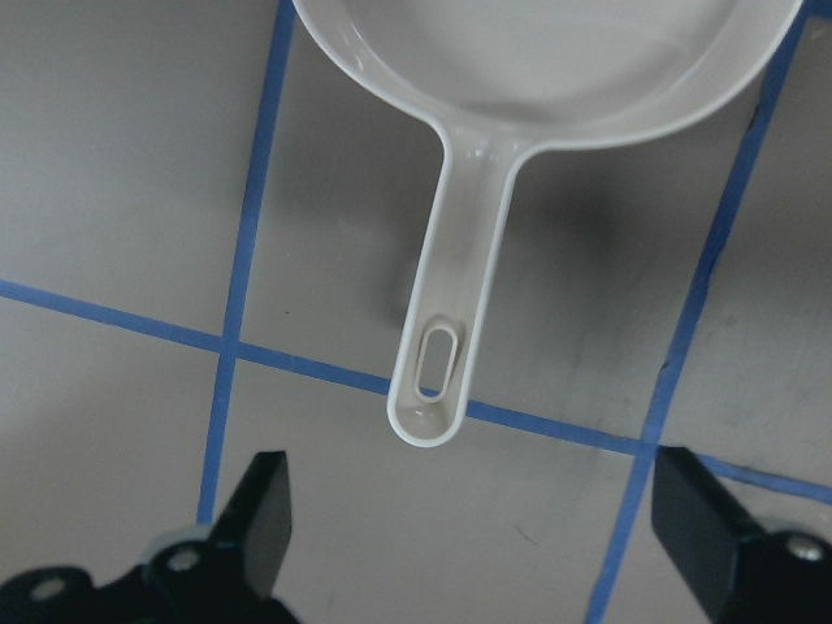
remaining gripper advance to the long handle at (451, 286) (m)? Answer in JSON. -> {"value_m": 0.106}
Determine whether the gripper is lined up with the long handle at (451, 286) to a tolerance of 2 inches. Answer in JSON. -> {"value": true}
